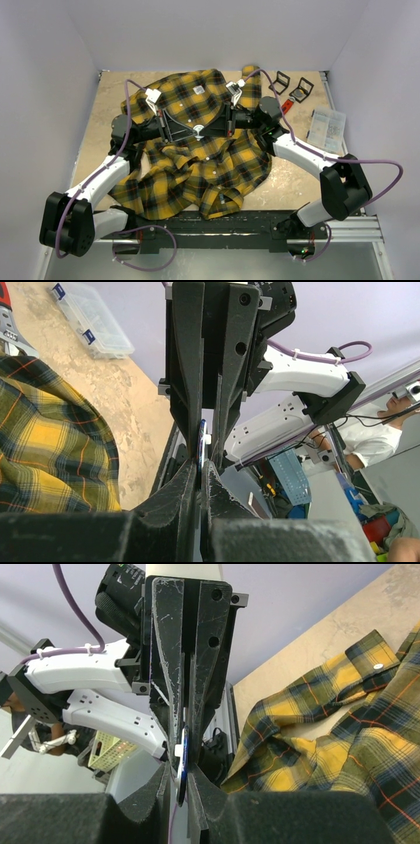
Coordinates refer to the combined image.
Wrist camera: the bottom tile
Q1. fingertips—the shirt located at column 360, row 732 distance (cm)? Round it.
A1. The separation between the fingertips and the shirt located at column 360, row 732 measures 30cm.

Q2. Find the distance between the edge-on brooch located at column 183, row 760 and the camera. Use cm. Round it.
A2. In camera coordinates, the edge-on brooch located at column 183, row 760 has a depth of 14cm.

